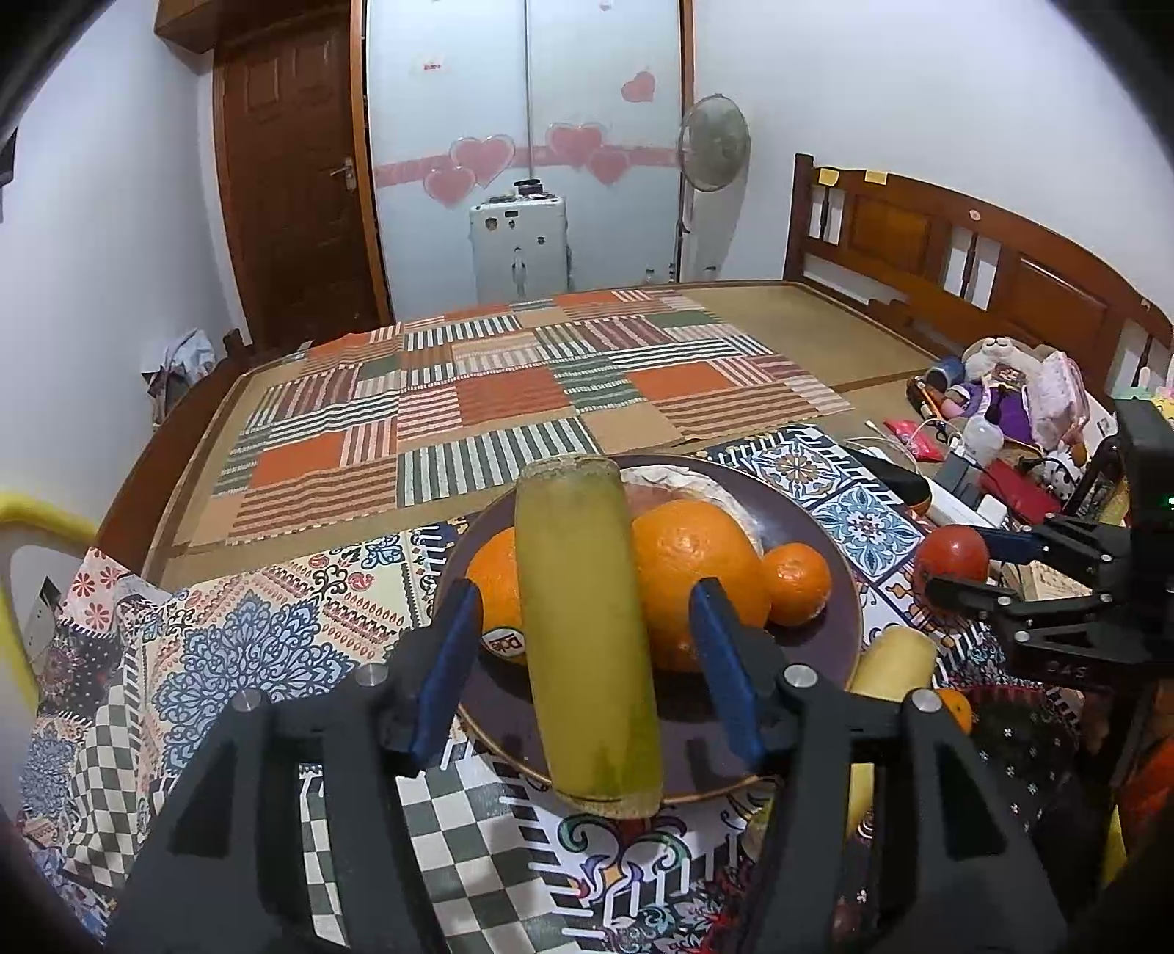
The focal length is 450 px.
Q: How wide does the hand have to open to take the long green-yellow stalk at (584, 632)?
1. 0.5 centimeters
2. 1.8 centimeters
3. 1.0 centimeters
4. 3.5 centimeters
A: 4. 3.5 centimeters
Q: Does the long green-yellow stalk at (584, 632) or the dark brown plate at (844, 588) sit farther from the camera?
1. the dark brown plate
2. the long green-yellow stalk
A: 1. the dark brown plate
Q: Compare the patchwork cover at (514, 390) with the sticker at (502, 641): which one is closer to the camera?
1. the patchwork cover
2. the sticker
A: 2. the sticker
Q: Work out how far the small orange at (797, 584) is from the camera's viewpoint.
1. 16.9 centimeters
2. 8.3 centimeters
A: 1. 16.9 centimeters
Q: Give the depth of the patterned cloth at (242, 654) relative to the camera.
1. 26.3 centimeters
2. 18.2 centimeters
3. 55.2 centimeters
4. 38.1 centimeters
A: 2. 18.2 centimeters
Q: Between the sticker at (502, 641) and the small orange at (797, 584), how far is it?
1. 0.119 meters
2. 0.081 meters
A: 1. 0.119 meters
